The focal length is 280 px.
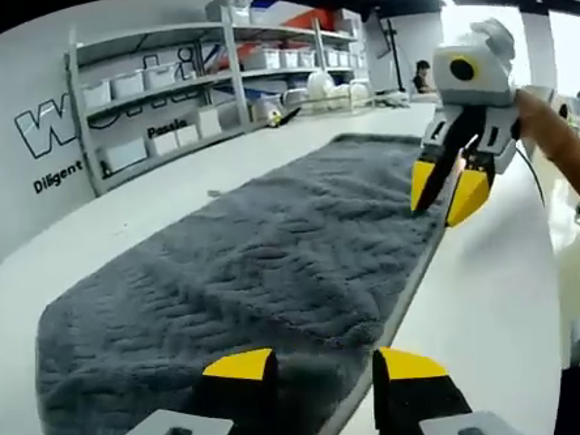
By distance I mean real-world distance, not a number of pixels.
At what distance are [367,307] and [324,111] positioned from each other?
4.449 ft

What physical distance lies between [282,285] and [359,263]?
6.2cm

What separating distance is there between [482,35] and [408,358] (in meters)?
0.26

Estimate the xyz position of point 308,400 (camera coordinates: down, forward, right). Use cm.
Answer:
(9.0, 11.6, 0.7)

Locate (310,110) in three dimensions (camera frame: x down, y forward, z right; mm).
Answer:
(-577, 1414, 98)

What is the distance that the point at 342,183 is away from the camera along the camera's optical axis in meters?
0.38

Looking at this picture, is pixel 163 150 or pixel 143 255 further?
pixel 163 150

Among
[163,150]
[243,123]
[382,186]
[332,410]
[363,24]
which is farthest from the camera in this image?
[363,24]

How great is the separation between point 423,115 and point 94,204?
1.32 meters

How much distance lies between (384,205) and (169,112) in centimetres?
290.2

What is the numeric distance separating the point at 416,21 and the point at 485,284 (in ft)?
21.64

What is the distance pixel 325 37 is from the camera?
11.879 ft

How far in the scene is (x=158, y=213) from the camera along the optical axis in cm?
46.5

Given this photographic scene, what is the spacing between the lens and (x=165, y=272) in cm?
25.6

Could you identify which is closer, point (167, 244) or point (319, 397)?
point (319, 397)

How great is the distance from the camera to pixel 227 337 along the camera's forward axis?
0.17 m

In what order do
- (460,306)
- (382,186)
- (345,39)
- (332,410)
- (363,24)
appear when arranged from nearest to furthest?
(332,410) → (460,306) → (382,186) → (345,39) → (363,24)

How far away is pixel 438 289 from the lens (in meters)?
0.17

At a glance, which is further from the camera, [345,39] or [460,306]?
[345,39]

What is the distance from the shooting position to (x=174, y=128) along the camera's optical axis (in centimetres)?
267.3

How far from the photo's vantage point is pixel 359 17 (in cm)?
451.9

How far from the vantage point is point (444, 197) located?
0.28 metres

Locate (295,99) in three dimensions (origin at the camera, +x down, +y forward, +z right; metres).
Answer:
(-0.646, 1.431, 0.020)
